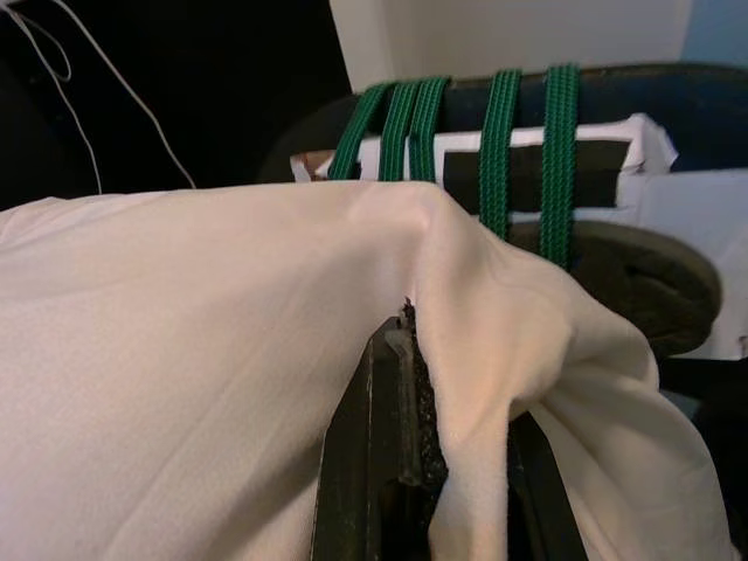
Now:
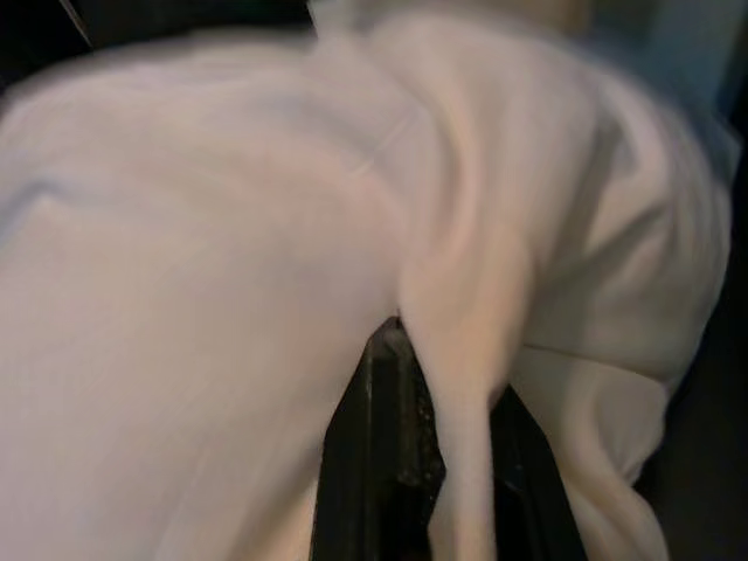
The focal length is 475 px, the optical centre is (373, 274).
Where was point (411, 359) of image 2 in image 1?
on the gripper
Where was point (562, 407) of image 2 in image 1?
out of view
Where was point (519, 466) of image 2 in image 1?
on the gripper
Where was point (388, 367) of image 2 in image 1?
on the gripper
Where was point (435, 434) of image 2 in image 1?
on the gripper
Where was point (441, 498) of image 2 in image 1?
moved
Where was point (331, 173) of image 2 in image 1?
out of view
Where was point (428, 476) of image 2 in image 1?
on the gripper
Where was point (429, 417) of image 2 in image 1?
on the gripper
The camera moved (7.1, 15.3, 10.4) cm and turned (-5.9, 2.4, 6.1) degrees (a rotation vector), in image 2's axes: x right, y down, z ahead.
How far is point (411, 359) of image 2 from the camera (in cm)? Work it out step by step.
Same point in image 1: it moves with the camera, so can't triangulate
Estimated depth ≈ 7.8 cm
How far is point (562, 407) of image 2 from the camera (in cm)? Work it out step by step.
Same point in image 1: out of view, so can't triangulate
Estimated depth ≈ 11.5 cm
